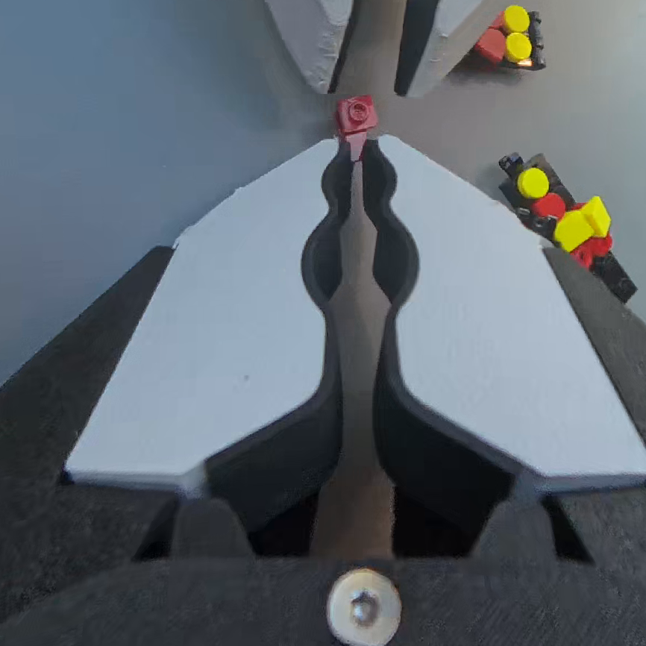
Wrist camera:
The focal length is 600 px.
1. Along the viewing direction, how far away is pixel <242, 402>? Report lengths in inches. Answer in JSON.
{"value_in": 2.9}
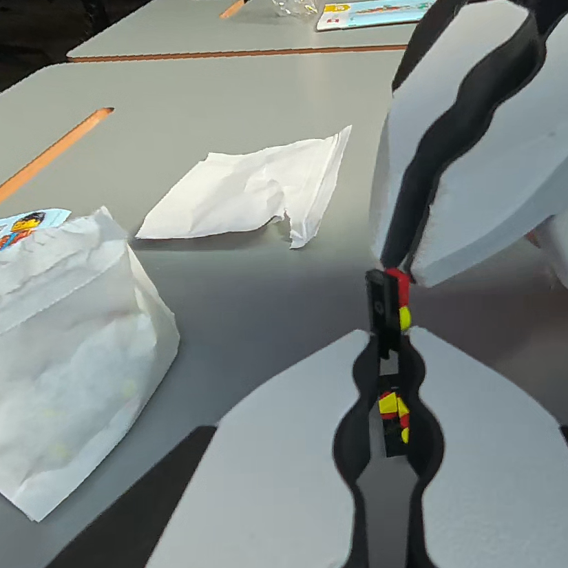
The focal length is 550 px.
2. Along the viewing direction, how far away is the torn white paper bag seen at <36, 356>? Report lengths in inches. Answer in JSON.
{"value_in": 9.7}
